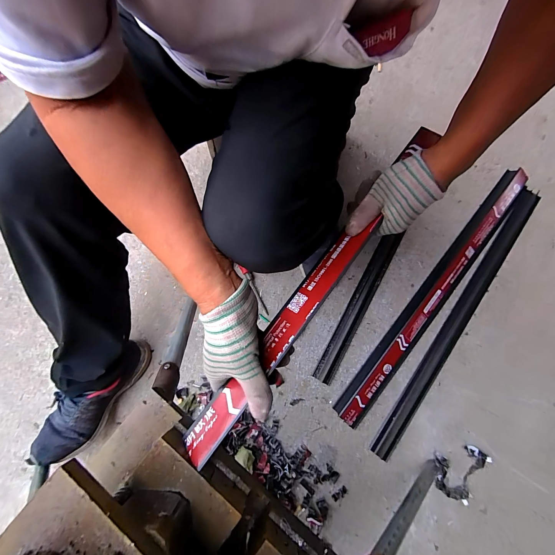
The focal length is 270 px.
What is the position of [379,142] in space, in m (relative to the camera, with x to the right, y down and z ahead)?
(0.296, -0.395, 0.785)

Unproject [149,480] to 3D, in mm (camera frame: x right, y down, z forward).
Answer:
(-127, 202, 268)

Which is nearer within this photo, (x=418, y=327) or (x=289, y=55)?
(x=289, y=55)

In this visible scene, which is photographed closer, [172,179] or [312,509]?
[172,179]

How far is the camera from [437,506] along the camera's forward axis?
58.1 cm

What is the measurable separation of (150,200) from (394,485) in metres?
0.735

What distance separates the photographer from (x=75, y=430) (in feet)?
1.758

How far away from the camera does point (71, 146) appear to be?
0.232 metres

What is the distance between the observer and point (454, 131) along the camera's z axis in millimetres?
310

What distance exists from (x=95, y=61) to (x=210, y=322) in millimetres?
233

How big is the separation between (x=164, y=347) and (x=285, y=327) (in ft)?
1.500

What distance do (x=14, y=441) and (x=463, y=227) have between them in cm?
123.1

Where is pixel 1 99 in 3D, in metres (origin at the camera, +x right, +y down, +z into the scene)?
(-0.832, -0.538, 0.811)

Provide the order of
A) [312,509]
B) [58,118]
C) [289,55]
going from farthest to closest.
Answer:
1. [312,509]
2. [289,55]
3. [58,118]

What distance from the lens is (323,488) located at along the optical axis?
59.4 cm

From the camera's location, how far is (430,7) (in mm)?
218

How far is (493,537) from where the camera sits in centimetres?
56.5

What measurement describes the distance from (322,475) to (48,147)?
0.747 m

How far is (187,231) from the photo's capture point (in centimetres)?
26.7

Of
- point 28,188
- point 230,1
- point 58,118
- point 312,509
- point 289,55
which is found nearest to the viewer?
point 230,1

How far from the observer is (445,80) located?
81.2cm

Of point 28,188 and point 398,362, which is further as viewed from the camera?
point 398,362

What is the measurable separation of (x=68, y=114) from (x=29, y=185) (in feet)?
0.402
